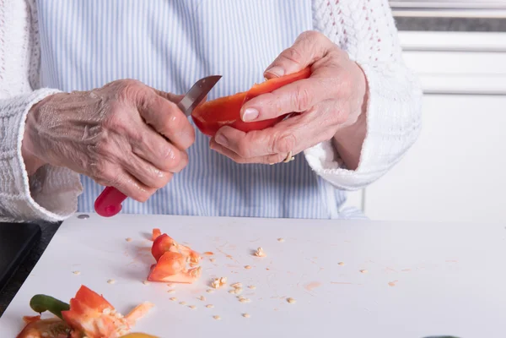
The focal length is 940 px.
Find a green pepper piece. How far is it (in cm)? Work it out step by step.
Position in the image: (48, 305)
Endpoints: (29, 301), (68, 309)
Size in pixels = √((68 − 29)² + (309 − 301)²) = 40 px
True size ≈ 3.1 cm
Distance from the camera = focal length × true size ÷ size in pixels = 940 × 3.1 ÷ 40 = 72.8 cm
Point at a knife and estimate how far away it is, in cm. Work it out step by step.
Position in the image: (185, 106)
Endpoints: (99, 214), (212, 75)
Size in pixels = √((212 − 99)² + (214 − 75)²) = 179 px
True size ≈ 16.0 cm
Distance from the camera = focal length × true size ÷ size in pixels = 940 × 16.0 ÷ 179 = 84.0 cm
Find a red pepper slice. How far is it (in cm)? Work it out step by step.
Position in the image: (235, 102)
Endpoints: (196, 126), (310, 74)
Size in pixels = √((310 − 196)² + (126 − 74)²) = 125 px
True size ≈ 10.6 cm
Distance from the camera = focal length × true size ÷ size in pixels = 940 × 10.6 ÷ 125 = 79.7 cm
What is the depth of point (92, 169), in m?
0.83
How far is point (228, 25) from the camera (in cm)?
100.8
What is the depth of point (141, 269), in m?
0.82
